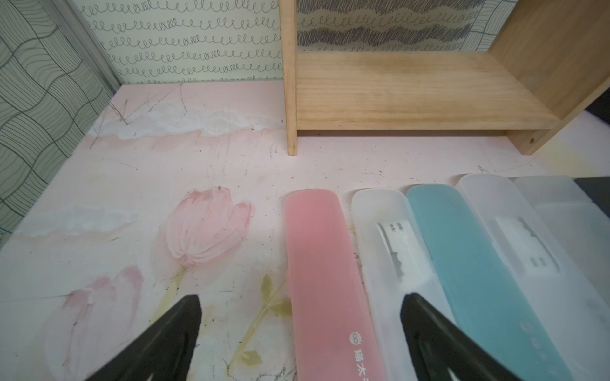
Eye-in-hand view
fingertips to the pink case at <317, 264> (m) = 0.15
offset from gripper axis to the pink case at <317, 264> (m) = right 0.02, down 0.10
